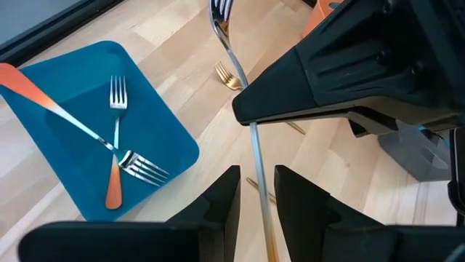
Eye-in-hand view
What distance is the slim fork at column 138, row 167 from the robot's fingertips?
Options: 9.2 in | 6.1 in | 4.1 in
9.2 in
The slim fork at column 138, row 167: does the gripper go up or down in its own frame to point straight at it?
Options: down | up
down
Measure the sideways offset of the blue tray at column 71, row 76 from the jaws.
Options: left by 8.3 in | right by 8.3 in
left by 8.3 in
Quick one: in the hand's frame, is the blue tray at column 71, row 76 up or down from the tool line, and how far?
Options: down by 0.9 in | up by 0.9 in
up by 0.9 in
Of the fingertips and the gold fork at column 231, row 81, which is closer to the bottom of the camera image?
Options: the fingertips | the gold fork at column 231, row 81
the fingertips
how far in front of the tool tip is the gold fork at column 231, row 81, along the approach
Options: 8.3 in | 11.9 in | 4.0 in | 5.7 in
11.9 in
